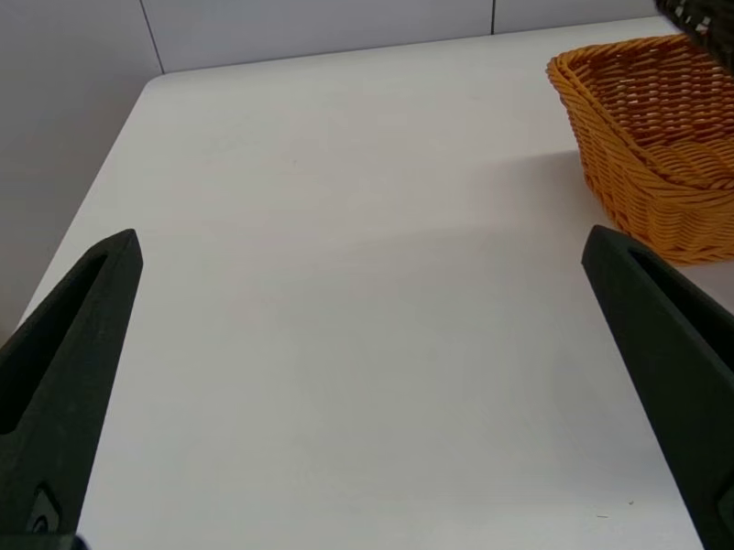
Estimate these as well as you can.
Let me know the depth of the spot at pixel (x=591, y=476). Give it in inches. 12.1
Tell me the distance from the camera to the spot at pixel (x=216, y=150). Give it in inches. 21.2
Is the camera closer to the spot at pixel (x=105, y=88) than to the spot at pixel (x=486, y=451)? no
